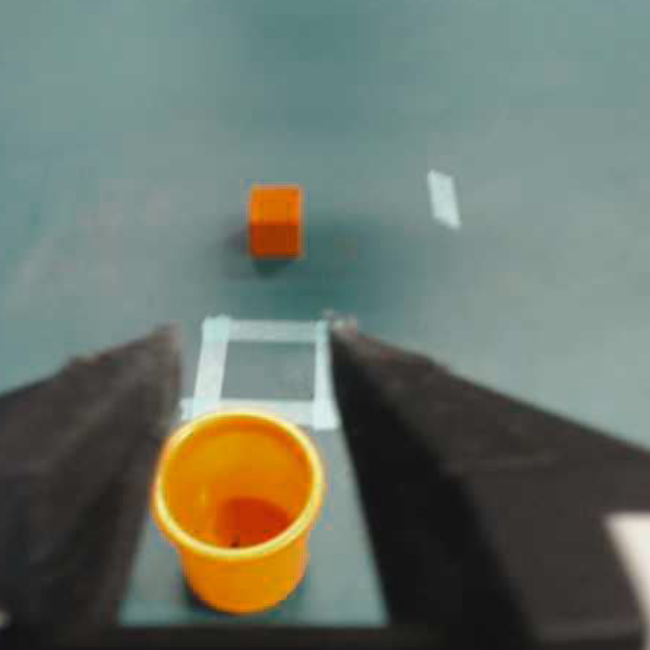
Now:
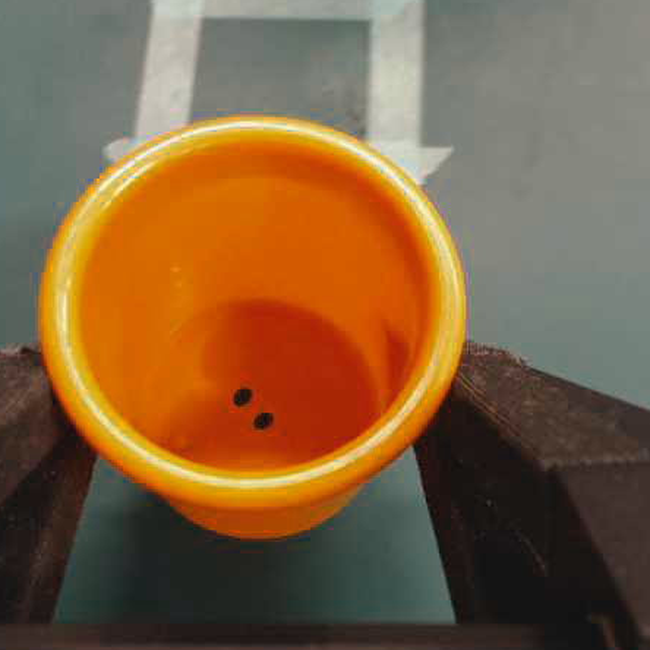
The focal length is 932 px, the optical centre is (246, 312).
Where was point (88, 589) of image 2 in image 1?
[170, 614]
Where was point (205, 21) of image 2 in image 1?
[229, 343]
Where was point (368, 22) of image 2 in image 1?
[314, 344]
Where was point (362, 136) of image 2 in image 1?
[310, 399]
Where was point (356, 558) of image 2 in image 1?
[305, 598]
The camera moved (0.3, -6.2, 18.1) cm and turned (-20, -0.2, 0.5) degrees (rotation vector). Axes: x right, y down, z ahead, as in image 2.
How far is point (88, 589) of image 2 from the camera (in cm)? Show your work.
In image 1: (170, 614)
Lens distortion: small
Without the rotation = (170, 614) rotated by (20, 0.2, -0.5) degrees = (178, 279)
Disparity in y = 279 - 589 = -310 px
Pixels from centre = 279 - 312 = -33 px
Depth = (focal length * move down - pixels from centre * move ahead) / disparity = (932 * (-6.2) - (-33) * 18.1) / (-310) = (-5778.4 - (-597.3)) / (-310) = -5181.1 / (-310) = 16.7 cm
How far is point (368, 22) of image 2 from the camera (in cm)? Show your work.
In image 1: (314, 344)
Lens distortion: small
Without the rotation = (314, 344) rotated by (20, 0.2, -0.5) degrees = (320, 8)
Disparity in x = 320 - 368 = -48 px
Pixels from centre = 320 - 246 = 74 px
Depth = (focal length * move right - pixels from centre * move ahead) / disparity = (932 * 0.3 - 74 * 18.1) / (-48) = (279.6 - 1339.4) / (-48) = -1059.8 / (-48) = 22.1 cm
